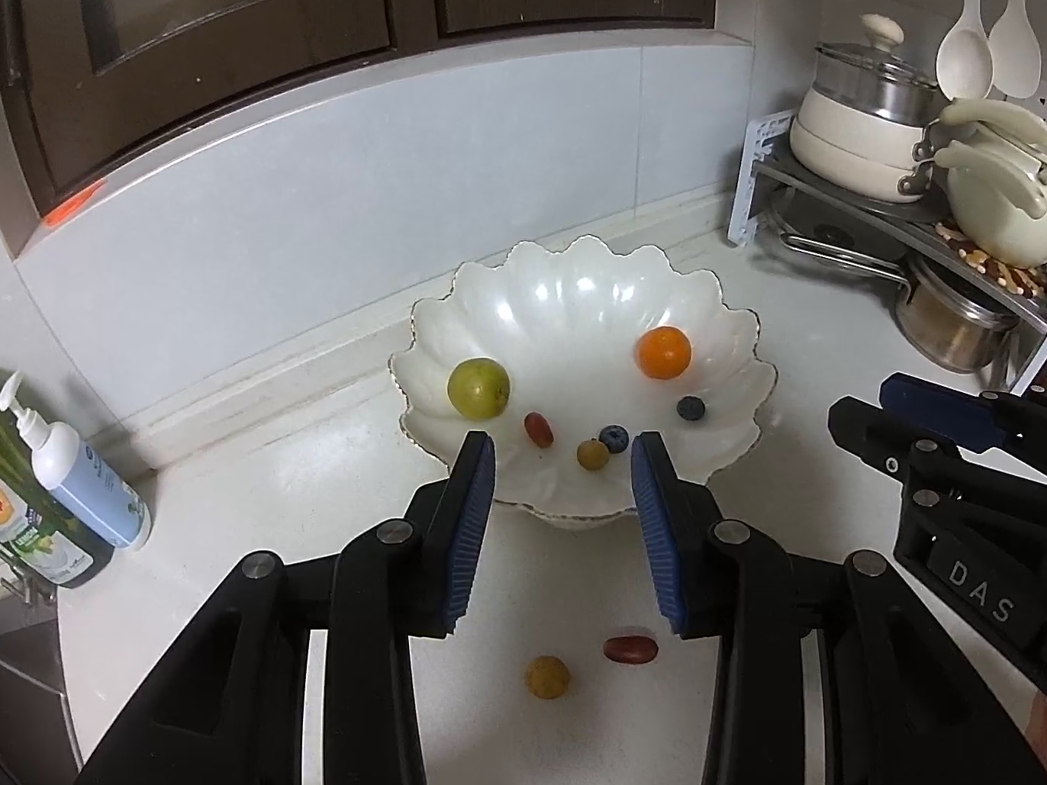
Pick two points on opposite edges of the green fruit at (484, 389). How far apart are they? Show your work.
Physical size ≈ 4.7 cm
Edge pixels: (447, 389), (510, 389)
Size in pixels = 510 - 447 = 63 px
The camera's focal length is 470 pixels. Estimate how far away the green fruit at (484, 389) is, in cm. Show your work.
Depth = focal length · physical size / size in pixels = 470 · 4.7 / 63 = 35.1 cm
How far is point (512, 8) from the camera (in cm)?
36.5
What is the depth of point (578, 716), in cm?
20.4
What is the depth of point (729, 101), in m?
0.494
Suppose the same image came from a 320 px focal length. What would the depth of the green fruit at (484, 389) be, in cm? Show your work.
Depth = focal length · physical size / size in pixels = 320 · 4.7 / 63 = 23.9 cm
